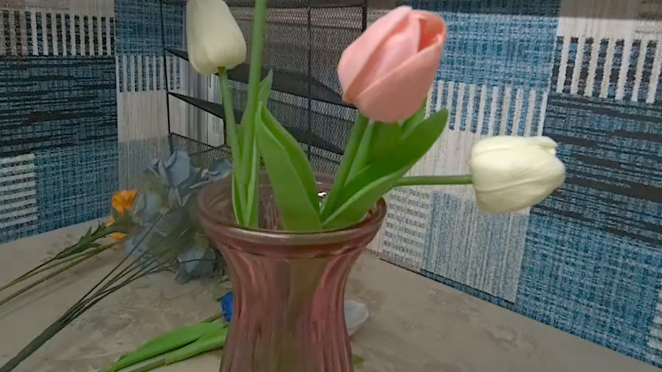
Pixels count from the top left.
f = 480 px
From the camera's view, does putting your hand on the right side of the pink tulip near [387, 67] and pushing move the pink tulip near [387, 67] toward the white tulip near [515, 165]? no
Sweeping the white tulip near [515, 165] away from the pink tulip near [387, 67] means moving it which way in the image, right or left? right
